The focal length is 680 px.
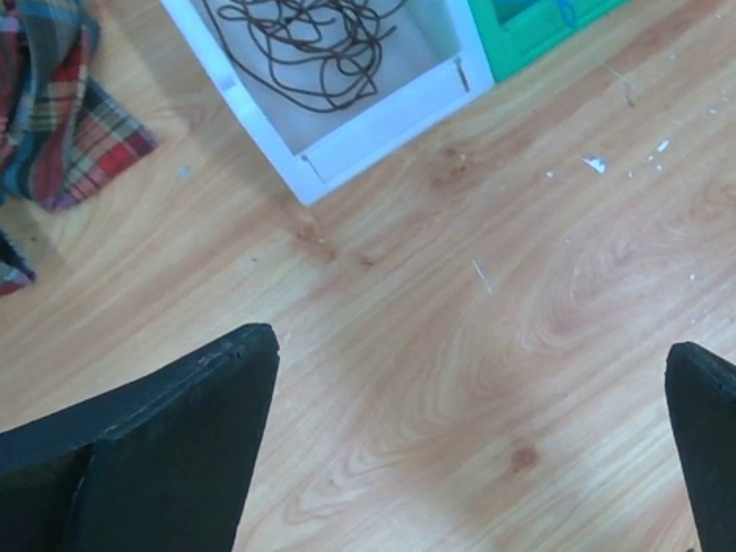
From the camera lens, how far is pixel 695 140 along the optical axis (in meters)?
0.377

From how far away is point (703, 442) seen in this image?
0.377 ft

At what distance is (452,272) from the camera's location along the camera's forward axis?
38.3cm

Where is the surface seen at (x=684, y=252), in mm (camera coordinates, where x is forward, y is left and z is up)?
(375, -185, 14)

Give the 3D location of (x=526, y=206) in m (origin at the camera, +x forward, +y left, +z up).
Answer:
(0.381, -0.091, 0.040)

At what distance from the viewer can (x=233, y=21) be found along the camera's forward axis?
1.263 feet

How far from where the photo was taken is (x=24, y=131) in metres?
0.364

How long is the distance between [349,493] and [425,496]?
0.042 metres

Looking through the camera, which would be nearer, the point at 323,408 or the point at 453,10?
the point at 453,10

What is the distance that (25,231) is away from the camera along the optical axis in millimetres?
396

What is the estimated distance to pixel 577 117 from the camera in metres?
0.381

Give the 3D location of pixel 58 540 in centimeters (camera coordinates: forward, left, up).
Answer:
(8.0, 3.3, -2.9)

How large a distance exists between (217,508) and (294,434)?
0.265 metres

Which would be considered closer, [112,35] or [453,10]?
[453,10]

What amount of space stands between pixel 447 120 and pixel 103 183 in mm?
189

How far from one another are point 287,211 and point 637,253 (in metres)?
0.202

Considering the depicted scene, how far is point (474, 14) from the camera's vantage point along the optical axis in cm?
32.3

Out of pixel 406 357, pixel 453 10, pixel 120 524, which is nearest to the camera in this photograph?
pixel 120 524

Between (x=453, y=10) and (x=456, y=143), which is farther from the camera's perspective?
(x=456, y=143)

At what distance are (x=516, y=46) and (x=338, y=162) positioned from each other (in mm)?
111

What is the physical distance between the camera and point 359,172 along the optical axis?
359 mm

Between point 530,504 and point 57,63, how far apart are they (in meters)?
0.341

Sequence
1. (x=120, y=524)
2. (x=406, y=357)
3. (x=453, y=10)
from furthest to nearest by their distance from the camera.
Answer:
(x=406, y=357)
(x=453, y=10)
(x=120, y=524)
